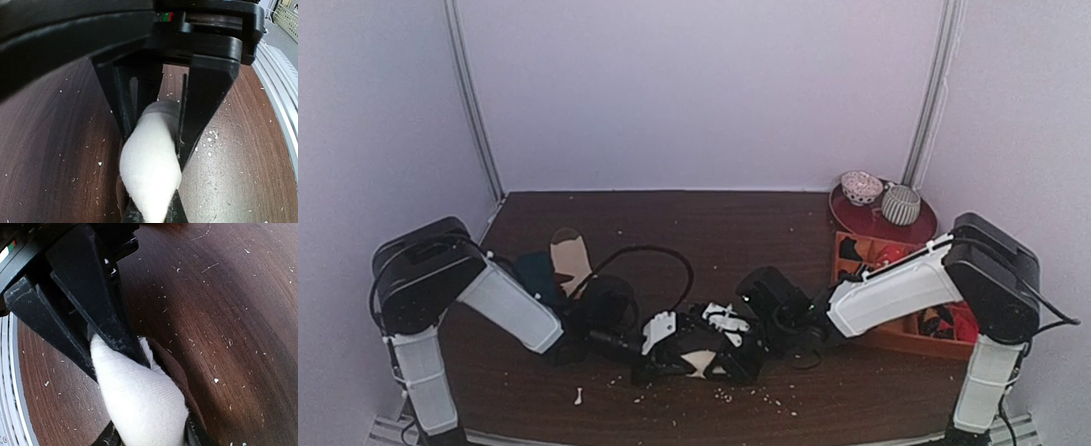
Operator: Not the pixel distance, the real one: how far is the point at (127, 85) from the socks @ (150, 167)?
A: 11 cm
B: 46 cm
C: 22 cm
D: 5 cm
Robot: D
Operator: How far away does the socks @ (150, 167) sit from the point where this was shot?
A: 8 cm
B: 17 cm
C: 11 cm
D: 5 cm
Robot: A
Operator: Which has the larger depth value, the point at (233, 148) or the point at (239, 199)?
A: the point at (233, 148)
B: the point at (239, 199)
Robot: A
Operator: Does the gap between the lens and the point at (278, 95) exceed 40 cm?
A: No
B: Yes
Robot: A
